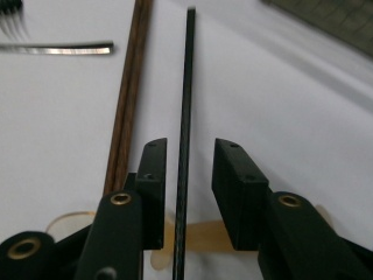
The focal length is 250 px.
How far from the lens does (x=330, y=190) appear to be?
0.423 feet

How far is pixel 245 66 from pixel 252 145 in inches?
2.14

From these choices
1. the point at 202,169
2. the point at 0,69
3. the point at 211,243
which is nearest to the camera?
the point at 211,243

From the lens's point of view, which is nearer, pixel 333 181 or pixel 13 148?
pixel 333 181

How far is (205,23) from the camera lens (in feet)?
0.597

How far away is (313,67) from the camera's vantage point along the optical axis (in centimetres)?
15.9

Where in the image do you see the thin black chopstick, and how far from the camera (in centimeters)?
(185, 117), 15.2 centimeters

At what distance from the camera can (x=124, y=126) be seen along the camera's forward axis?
0.150 metres

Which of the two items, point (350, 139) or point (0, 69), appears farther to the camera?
point (0, 69)

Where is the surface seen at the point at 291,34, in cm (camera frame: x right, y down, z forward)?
(6.8, -6.9, 17.0)

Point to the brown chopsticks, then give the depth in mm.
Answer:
[130,87], 159 mm

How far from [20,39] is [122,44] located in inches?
3.63

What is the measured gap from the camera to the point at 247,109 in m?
0.151

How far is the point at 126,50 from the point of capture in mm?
173

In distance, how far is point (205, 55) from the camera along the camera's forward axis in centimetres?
17.0

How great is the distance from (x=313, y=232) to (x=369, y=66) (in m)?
0.141

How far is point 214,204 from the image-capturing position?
0.131m

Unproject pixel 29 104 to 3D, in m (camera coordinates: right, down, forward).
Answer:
(-0.110, -0.025, 0.168)

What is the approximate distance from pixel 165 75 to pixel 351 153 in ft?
0.372
